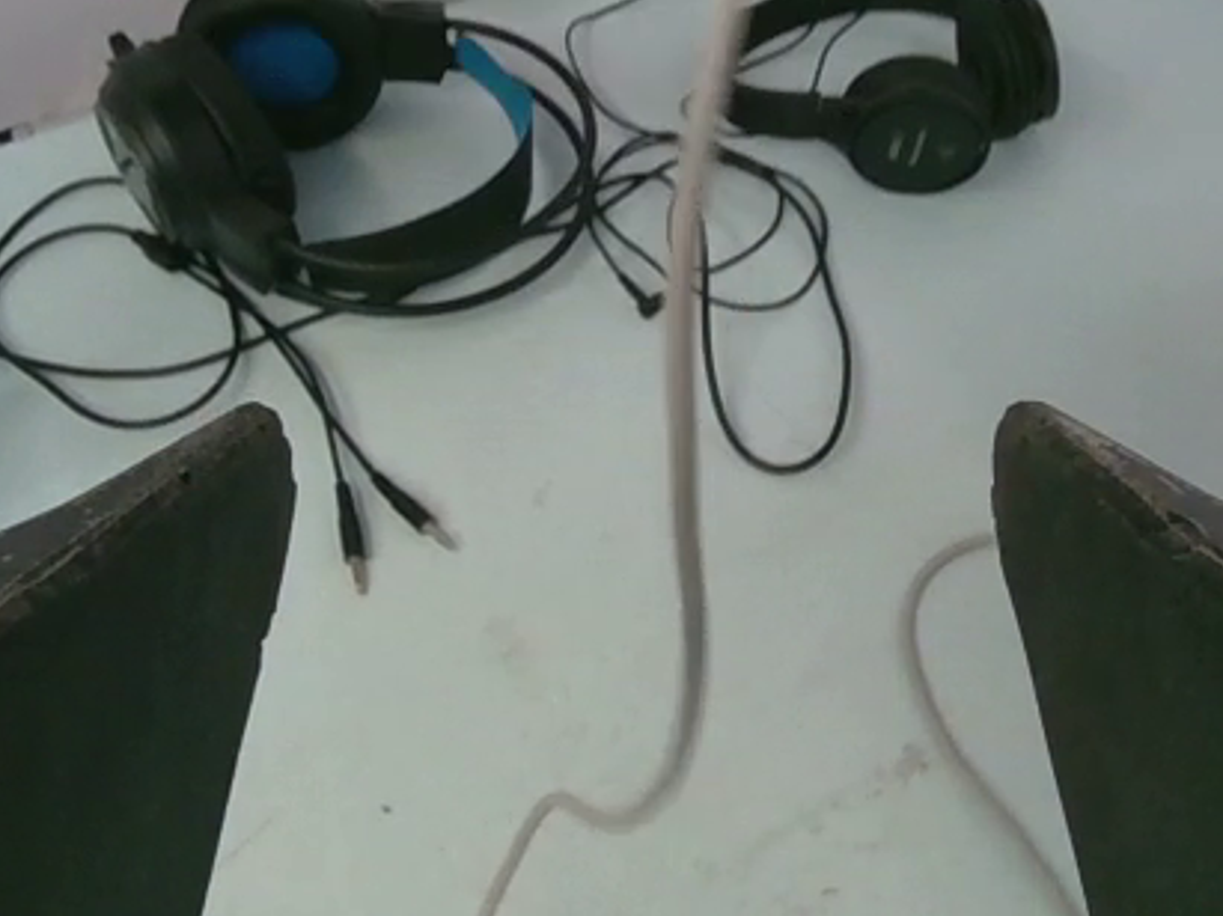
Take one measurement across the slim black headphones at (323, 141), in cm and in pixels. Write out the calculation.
True span ≈ 18.8 cm
Edge pixels: (106, 83), (529, 197)
Span in pixels = √((529 - 106)² + (197 - 83)²) = 438 px
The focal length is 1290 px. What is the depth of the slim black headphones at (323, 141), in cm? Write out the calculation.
Depth = focal length · true span / span in pixels = 1290 · 18.8 / 438 = 55.4 cm
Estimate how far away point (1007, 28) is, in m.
0.613
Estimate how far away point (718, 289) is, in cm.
58.0
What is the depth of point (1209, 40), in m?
0.706
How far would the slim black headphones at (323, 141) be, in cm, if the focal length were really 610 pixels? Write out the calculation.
Depth = focal length · true span / span in pixels = 610 · 18.8 / 438 = 26.2 cm
